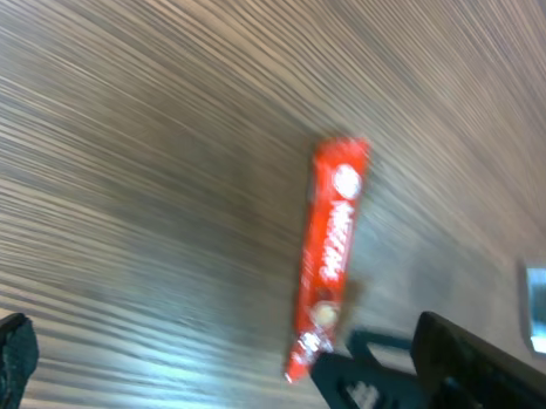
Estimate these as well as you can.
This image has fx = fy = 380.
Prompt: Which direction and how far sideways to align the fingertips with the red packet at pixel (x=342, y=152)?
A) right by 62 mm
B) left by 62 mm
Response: A

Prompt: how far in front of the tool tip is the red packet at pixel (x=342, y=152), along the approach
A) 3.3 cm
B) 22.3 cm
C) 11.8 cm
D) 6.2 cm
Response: C

